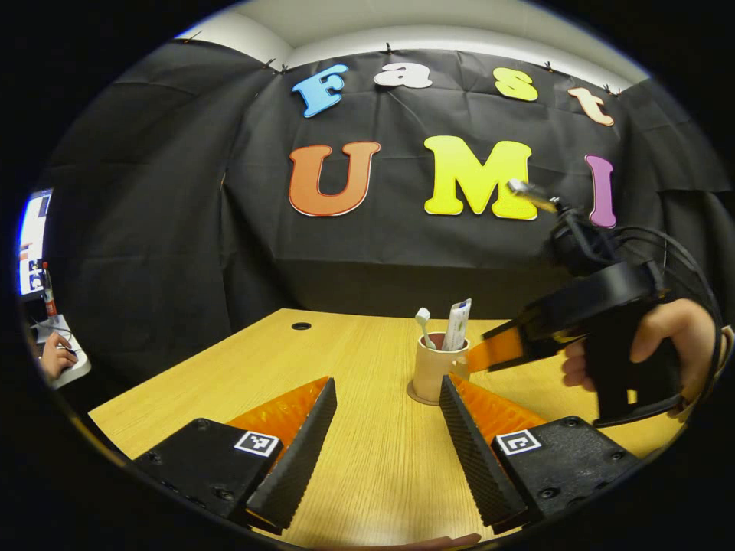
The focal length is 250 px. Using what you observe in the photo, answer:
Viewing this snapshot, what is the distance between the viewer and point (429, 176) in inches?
25.56

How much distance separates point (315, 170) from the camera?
26.83 inches

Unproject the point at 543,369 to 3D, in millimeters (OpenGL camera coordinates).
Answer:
(330, -203, -343)

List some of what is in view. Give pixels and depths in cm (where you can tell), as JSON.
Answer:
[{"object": "toothbrush", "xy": [423, 317]}, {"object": "cup", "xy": [435, 373], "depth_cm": 28.3}]

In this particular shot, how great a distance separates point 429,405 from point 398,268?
1.462 ft

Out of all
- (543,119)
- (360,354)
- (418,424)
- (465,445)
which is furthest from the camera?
(543,119)

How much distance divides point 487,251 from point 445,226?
14.5 cm

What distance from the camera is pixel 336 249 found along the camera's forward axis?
685 millimetres

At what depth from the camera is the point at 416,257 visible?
2.173 feet

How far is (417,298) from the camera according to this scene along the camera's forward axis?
0.678 m

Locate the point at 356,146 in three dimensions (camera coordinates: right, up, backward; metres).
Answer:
(-0.044, 0.458, -0.670)

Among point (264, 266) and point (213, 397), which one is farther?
point (264, 266)

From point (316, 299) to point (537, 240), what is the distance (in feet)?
2.304

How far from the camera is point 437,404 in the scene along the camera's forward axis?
0.933ft

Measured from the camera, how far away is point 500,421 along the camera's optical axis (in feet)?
0.256

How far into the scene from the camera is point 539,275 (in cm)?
61.3

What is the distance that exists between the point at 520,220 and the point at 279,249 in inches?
28.68

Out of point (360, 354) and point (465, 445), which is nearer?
point (465, 445)
